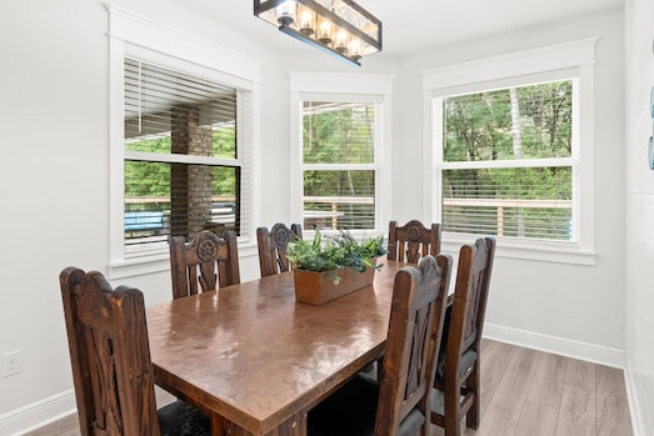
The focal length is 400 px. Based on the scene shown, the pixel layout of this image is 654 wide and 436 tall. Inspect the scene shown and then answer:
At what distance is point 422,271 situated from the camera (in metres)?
1.29

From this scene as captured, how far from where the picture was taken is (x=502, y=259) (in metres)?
3.69

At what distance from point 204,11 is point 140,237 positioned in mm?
1815

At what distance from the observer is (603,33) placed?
3.19m

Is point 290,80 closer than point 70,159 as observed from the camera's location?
No

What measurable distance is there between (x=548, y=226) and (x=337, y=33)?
102 inches

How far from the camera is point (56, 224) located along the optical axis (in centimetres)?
235

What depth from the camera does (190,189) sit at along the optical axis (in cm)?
328

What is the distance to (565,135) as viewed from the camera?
3.45 metres

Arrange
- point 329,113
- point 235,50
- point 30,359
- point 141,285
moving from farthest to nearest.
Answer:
point 329,113 → point 235,50 → point 141,285 → point 30,359

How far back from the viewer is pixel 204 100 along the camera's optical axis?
10.9 ft

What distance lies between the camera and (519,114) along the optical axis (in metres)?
3.62

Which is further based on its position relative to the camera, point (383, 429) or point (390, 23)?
point (390, 23)

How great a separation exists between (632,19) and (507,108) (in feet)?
3.63

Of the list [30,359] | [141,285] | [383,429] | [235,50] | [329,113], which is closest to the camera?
[383,429]

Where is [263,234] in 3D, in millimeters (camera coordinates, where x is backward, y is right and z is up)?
(-2652, -423, -105)

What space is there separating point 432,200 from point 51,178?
10.4 ft

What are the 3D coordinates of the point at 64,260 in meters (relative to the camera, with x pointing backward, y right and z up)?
(-2.40, -1.60, -0.26)

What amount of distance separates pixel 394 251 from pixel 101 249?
2073 mm

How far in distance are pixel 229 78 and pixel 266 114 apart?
0.52 m

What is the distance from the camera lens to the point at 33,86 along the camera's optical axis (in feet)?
7.23

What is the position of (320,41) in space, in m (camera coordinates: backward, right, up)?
(-2.05, -0.03, 0.91)

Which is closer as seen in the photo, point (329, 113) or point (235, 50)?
point (235, 50)
